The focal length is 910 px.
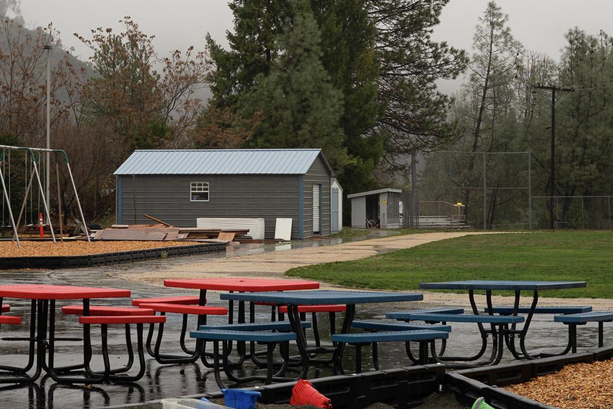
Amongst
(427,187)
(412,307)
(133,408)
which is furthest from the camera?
(427,187)

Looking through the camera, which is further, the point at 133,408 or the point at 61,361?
the point at 61,361

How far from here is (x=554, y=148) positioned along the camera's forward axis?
52.1 meters

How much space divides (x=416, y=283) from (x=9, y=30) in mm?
38644

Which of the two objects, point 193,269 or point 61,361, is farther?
point 193,269

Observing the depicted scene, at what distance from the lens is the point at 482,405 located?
5.40 metres

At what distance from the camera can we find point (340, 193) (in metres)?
44.6

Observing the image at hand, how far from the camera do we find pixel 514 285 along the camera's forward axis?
821cm

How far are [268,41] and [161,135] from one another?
36.9 ft

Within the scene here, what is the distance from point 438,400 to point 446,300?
7.42m

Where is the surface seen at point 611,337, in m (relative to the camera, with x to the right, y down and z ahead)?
(3.26, 1.40, 9.87)

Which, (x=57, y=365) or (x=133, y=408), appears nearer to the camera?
(x=133, y=408)

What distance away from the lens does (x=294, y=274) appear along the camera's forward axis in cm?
1720

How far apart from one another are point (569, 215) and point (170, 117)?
2337 cm

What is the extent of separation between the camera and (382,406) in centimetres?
621

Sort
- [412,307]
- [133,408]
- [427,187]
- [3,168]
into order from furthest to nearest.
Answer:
1. [427,187]
2. [3,168]
3. [412,307]
4. [133,408]

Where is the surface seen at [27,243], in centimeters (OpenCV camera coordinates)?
(-823, 114, 2681)

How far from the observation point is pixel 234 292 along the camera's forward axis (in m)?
8.35

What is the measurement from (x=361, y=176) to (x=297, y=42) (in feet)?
29.0

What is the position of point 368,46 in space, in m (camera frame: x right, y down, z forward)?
(3.71, -9.40, 53.68)

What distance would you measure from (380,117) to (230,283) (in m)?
49.5

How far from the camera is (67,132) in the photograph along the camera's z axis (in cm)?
4218

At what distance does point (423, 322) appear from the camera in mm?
9118
